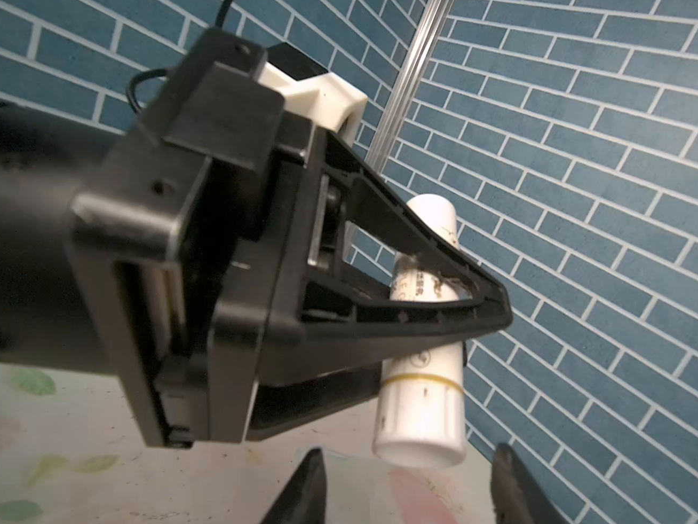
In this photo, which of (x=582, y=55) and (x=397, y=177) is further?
(x=397, y=177)

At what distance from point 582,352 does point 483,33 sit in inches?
22.33

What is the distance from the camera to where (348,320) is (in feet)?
0.264

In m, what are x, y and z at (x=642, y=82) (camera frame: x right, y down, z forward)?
(0.427, -0.245, 0.463)

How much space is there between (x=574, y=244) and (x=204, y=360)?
1.886ft

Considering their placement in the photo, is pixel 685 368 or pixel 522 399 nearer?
pixel 685 368

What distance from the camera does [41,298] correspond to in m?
0.082

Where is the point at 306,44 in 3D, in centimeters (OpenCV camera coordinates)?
(-6.5, -33.5, 60.7)

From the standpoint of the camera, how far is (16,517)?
0.306 meters

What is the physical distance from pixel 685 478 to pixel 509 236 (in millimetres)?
381

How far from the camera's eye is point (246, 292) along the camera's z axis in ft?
0.228

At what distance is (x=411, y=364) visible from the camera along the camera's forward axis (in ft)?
0.336

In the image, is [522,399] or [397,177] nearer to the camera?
[522,399]

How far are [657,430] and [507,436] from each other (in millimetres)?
211

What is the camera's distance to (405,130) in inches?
30.14

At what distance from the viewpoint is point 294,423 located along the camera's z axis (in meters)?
0.117

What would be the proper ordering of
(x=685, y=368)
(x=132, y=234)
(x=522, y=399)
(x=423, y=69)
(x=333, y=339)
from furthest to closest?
(x=423, y=69) → (x=522, y=399) → (x=685, y=368) → (x=333, y=339) → (x=132, y=234)

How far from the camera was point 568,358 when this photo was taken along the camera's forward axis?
507mm

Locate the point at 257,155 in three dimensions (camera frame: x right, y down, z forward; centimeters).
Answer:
(-1.6, -1.8, 6.9)

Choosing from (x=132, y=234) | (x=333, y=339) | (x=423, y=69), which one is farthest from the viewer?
(x=423, y=69)

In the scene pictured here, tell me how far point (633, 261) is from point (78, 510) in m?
0.651

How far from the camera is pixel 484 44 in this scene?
2.134ft

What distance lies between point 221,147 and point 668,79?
0.641 metres
